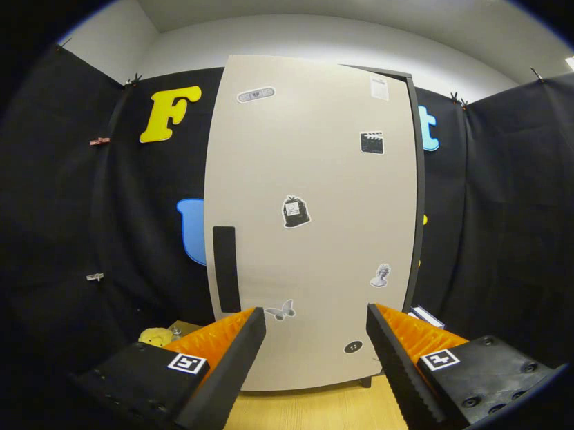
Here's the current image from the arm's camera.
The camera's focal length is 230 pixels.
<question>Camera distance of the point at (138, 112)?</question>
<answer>74.5 cm or so.</answer>
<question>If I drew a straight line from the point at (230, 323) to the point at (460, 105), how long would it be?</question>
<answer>Straight line: 143.9 cm.</answer>
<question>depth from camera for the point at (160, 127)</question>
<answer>About 76.3 cm.</answer>
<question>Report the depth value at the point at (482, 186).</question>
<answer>Around 77.9 cm.</answer>
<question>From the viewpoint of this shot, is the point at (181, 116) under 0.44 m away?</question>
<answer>no</answer>
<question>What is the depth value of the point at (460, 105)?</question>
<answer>Close to 83.3 cm.</answer>
